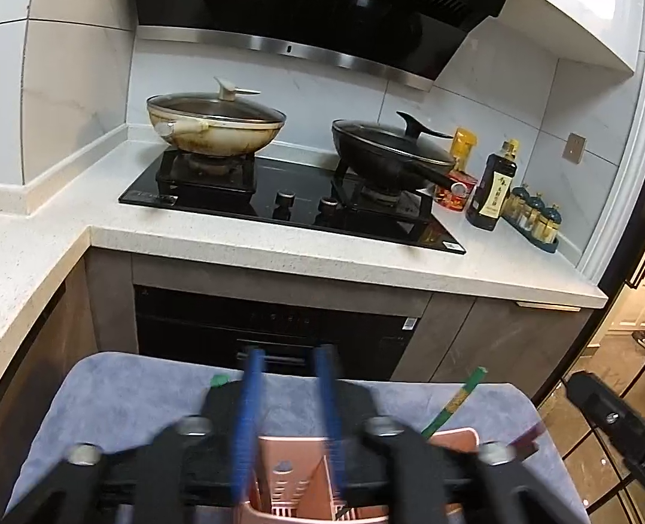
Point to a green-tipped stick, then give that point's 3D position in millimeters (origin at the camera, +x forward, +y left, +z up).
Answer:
(455, 398), at (246, -99, -100)

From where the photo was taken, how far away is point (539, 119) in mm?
1173

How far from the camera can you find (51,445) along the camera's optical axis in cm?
27.8

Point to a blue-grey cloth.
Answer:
[120, 410]

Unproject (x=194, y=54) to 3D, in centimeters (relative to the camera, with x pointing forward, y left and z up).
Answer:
(91.3, 36.6, 61.6)

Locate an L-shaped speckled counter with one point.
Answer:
[6,291]

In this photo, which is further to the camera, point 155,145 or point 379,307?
point 155,145

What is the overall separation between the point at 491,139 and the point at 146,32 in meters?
1.195

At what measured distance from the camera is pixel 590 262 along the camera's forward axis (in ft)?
3.048

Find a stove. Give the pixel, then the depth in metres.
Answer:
(288, 207), 0.753 metres

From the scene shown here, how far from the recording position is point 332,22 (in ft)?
2.745

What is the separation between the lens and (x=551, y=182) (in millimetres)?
1133

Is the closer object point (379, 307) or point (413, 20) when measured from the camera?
point (379, 307)

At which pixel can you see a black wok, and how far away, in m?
(389,153), 0.764 m

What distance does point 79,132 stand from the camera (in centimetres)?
67.8

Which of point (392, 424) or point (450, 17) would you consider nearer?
point (392, 424)

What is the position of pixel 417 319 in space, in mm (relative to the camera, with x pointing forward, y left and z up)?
(777, -209, -123)

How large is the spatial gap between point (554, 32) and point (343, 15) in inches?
25.90

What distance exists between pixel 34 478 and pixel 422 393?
50.1 centimetres

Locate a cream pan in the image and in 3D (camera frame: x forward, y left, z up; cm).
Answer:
[216,123], at (64.8, 19.9, 26.6)

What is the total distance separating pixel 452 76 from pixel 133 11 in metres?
1.011

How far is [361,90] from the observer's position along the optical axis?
3.453 feet

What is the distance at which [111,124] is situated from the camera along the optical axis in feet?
2.846
